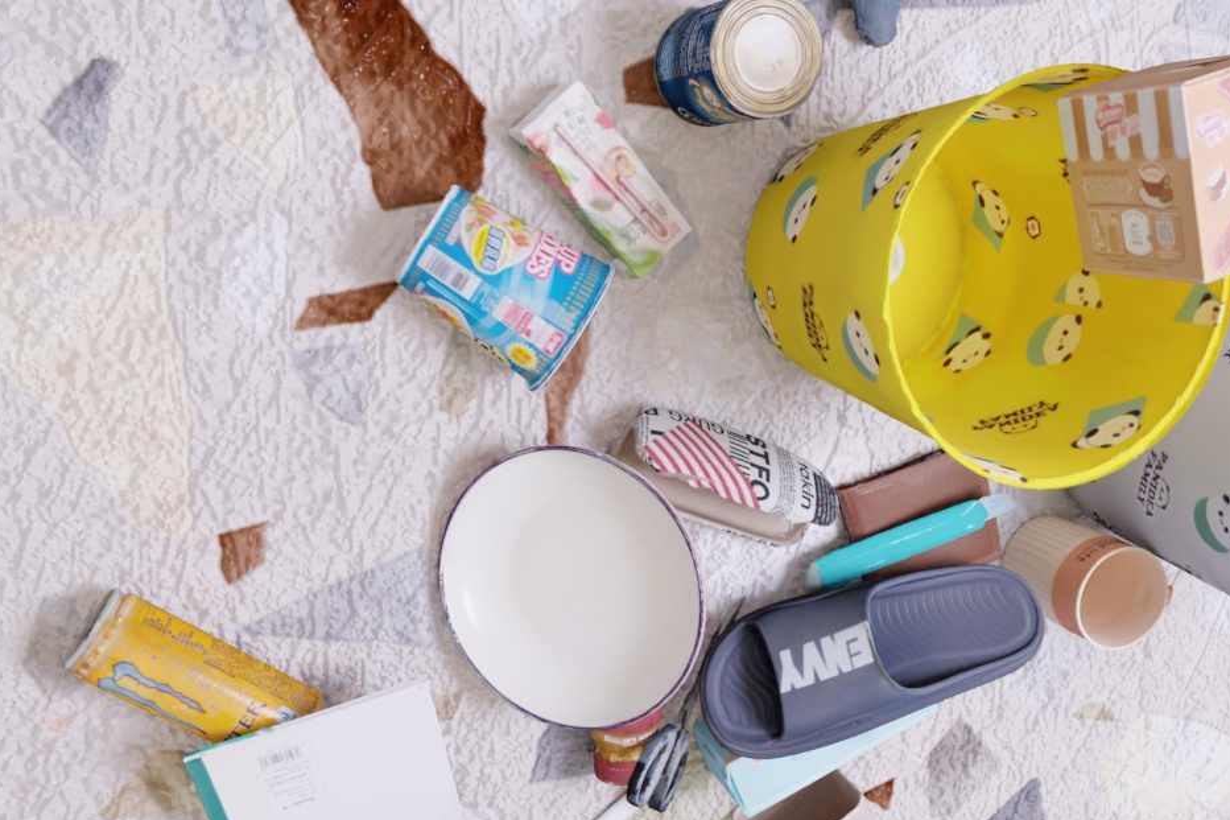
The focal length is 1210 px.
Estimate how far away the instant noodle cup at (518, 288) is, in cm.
75.5
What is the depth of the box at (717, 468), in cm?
86.2
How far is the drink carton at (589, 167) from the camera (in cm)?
78.4
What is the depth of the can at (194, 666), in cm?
75.7
